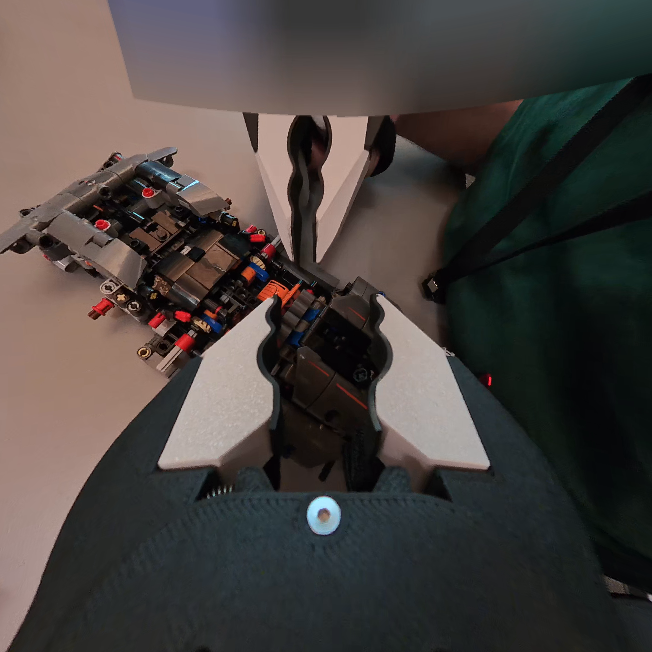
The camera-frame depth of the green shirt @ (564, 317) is 16 cm.
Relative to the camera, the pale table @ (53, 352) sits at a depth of 15 cm.
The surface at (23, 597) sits 12 cm from the camera.
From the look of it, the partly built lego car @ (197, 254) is 15 cm from the camera.
